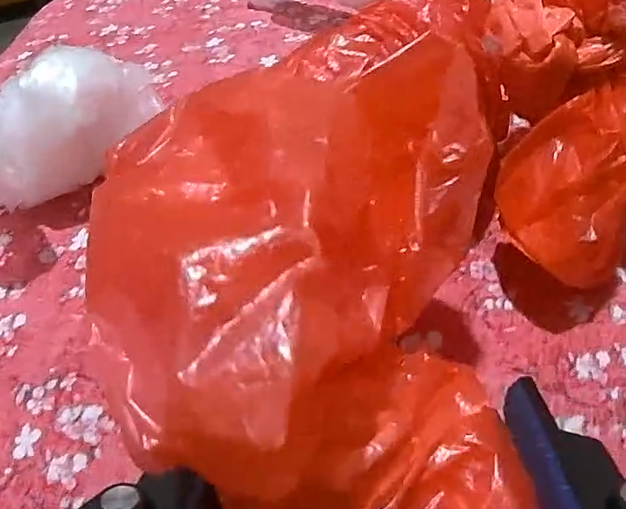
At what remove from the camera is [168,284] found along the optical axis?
85 mm

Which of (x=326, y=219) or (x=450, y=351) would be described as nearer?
(x=326, y=219)

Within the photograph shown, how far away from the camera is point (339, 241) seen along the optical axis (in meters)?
0.087

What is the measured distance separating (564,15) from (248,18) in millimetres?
204

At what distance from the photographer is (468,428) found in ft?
0.306

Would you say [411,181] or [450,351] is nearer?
[411,181]

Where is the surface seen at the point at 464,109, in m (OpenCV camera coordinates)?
(0.031, -0.031, 0.106)

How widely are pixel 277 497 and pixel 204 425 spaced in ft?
0.057

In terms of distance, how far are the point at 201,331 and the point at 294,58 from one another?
8.4 centimetres

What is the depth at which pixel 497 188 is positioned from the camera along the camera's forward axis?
143 millimetres

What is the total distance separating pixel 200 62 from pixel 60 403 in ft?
0.588

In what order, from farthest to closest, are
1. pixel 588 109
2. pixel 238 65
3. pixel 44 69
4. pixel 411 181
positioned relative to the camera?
pixel 238 65 → pixel 44 69 → pixel 588 109 → pixel 411 181

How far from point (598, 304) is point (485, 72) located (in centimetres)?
8.0

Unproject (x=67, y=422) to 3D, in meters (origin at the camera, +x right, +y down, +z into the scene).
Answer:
(-0.070, 0.046, 0.135)

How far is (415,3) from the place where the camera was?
139mm

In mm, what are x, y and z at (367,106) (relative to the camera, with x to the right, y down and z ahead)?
(10, -29, 101)

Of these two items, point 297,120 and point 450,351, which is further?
point 450,351

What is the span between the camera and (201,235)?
86mm

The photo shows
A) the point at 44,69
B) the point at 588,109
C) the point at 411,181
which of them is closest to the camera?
the point at 411,181

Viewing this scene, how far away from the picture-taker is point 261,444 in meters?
0.076

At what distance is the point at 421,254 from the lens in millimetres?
101

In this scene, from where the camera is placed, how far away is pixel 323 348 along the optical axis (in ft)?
0.265

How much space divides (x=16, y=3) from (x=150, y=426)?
196.7 centimetres
